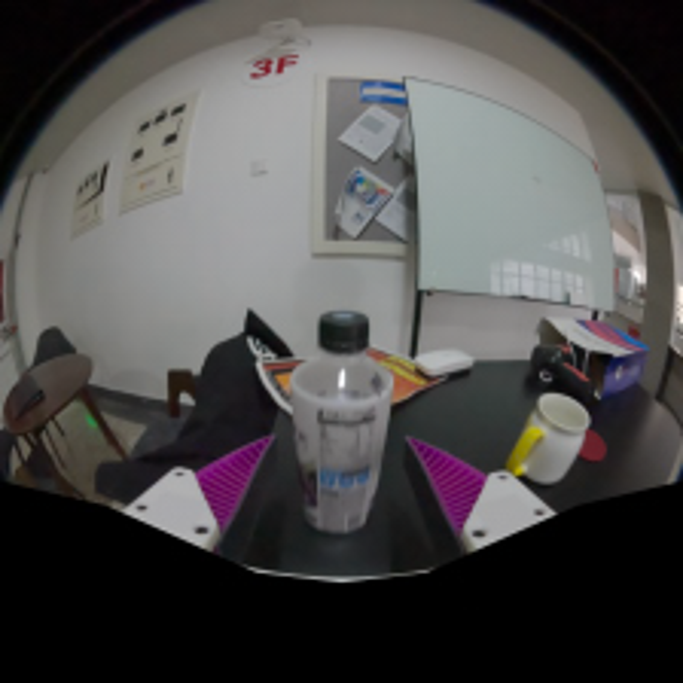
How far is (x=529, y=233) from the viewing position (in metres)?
0.736

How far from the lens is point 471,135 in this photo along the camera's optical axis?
2.161 ft

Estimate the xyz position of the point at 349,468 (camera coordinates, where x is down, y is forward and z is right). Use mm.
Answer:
(81, 156, 5)

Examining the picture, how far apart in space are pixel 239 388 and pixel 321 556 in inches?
16.40

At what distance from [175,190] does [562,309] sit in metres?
2.369

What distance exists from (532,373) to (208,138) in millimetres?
1683

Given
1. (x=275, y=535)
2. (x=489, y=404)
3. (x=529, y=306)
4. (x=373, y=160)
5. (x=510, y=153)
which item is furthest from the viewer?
(x=529, y=306)

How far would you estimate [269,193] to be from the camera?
1.088 metres

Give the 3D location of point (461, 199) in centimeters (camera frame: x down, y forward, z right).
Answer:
(-46.4, 72.4, 39.5)

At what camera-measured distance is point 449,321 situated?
1.264 meters

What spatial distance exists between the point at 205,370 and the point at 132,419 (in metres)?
1.561

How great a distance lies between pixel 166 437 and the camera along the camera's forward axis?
0.738 m

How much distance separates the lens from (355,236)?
1.140m

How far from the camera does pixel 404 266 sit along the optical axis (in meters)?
1.196

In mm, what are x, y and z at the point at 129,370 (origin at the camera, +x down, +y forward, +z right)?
(210, 1410, -1491)

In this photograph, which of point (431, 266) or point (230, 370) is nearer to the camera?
point (230, 370)

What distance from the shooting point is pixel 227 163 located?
1.021m

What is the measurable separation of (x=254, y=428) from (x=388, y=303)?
0.940 meters

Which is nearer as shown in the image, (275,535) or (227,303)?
(275,535)

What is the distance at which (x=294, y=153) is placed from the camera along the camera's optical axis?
102.0cm

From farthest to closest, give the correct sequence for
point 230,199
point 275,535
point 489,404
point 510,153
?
point 230,199
point 510,153
point 489,404
point 275,535

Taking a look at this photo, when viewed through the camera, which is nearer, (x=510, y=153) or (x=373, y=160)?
(x=510, y=153)

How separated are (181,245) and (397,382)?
1.311 m
